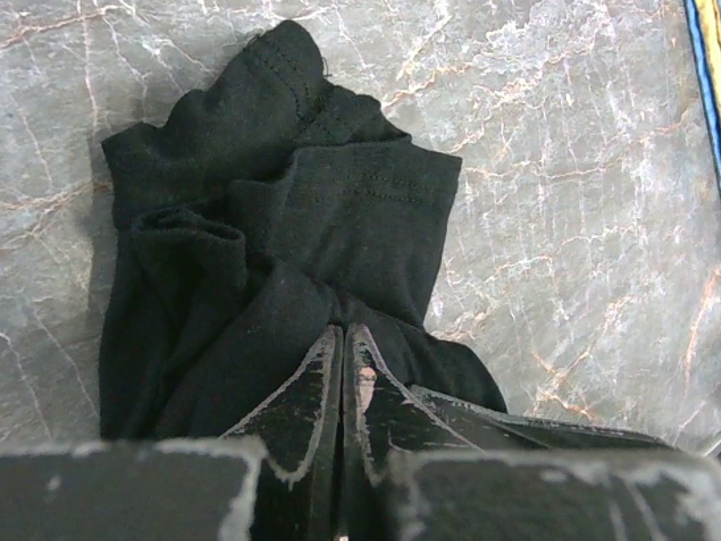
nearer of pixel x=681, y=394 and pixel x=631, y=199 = pixel x=631, y=199
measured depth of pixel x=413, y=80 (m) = 0.190
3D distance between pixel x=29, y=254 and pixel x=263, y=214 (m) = 0.055
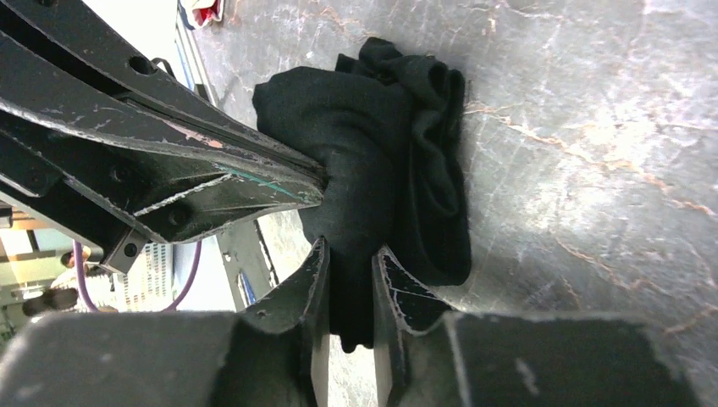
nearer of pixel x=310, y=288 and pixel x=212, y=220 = pixel x=310, y=288
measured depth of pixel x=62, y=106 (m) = 0.113
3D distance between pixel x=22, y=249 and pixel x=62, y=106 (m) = 3.218
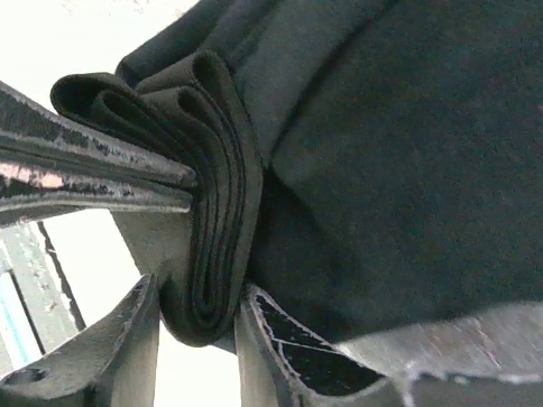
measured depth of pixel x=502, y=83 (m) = 0.108
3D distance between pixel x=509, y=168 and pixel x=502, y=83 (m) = 0.018
